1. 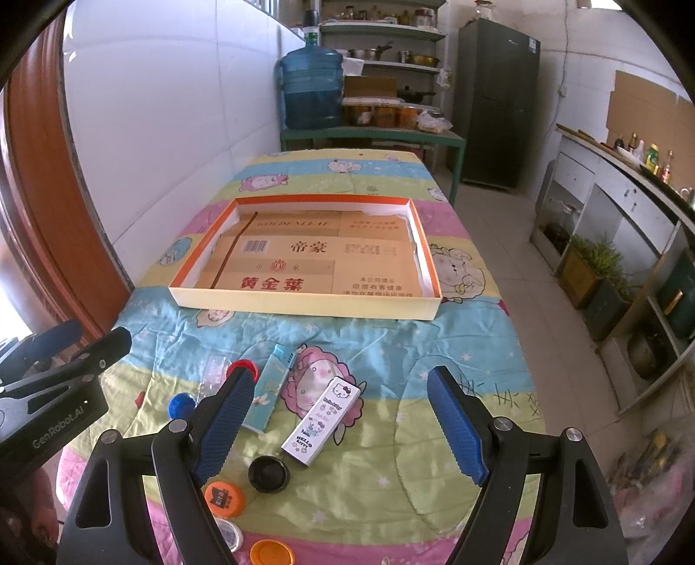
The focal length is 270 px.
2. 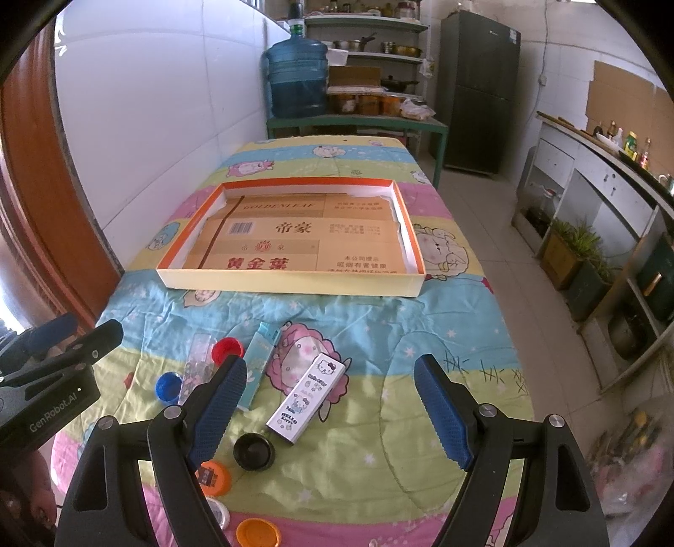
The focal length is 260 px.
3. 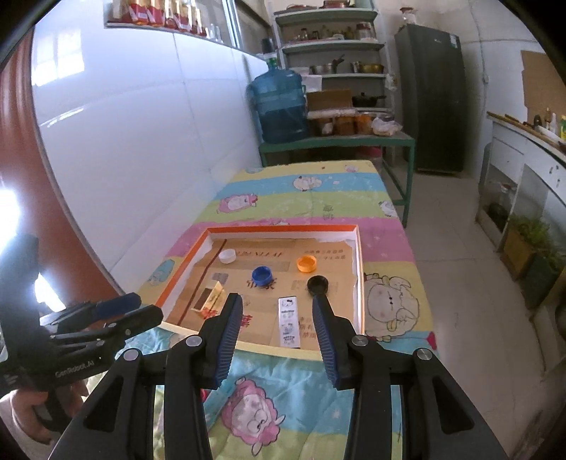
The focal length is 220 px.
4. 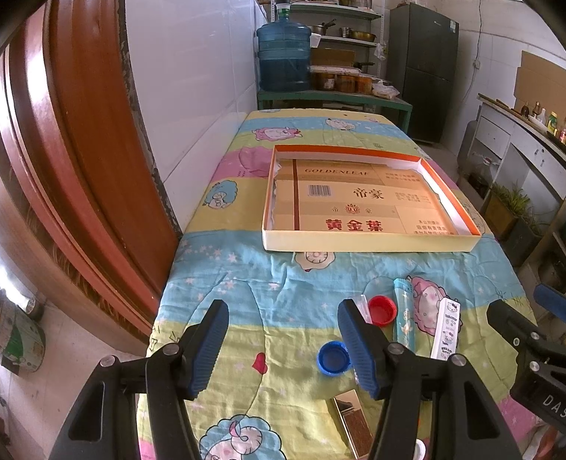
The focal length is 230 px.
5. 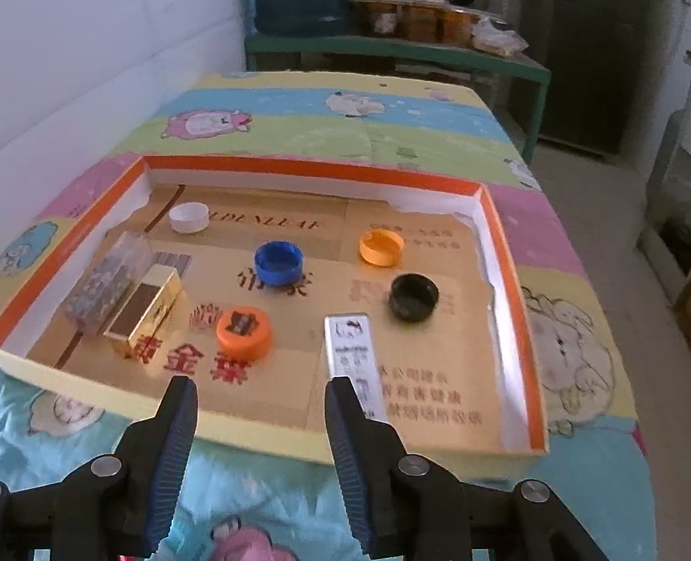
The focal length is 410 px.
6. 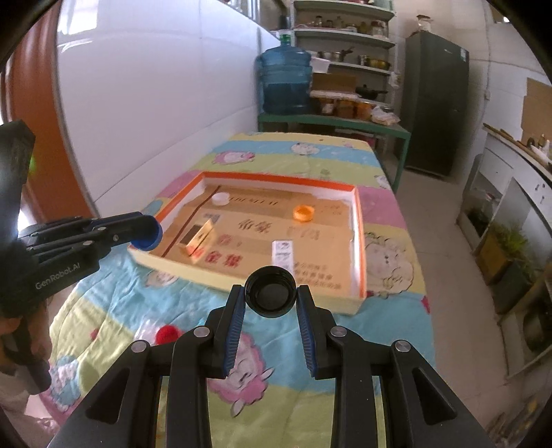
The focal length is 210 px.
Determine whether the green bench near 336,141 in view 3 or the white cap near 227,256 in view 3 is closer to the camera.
The white cap.

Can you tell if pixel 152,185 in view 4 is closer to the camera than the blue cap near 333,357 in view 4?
No.

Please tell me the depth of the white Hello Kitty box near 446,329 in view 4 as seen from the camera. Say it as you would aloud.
Seventeen centimetres.

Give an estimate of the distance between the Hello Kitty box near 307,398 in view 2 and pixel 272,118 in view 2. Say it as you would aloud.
One hundred nineteen centimetres.

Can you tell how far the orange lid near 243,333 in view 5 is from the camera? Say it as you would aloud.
Twenty-one centimetres.

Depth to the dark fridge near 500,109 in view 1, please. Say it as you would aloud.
One hundred forty-one centimetres.

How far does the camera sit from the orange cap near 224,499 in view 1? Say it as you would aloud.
Fourteen centimetres.

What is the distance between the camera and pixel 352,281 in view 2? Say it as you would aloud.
Twenty-five centimetres.

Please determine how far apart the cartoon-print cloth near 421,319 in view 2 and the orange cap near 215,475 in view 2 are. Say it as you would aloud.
Twenty-three centimetres.

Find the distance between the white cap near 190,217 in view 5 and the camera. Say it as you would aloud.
Twenty-nine centimetres.

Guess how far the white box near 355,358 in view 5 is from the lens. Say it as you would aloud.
Twenty-one centimetres.

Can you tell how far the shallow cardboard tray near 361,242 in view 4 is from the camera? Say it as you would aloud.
Twenty-four centimetres.

